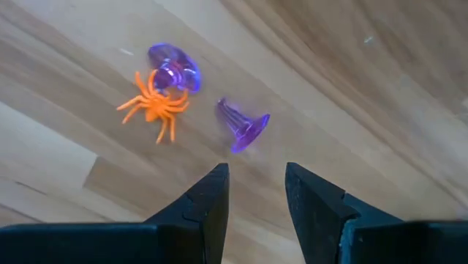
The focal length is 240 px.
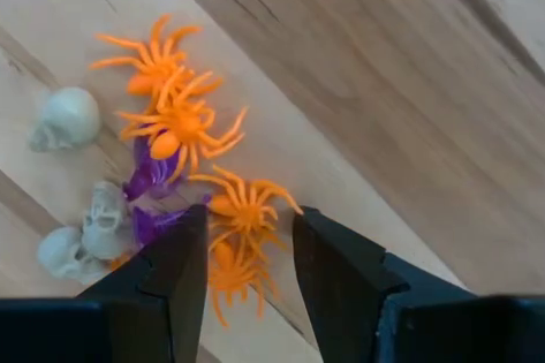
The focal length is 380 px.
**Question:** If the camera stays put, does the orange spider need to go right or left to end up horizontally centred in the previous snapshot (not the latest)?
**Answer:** Right.

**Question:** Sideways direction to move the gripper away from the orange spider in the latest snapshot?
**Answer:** Right.

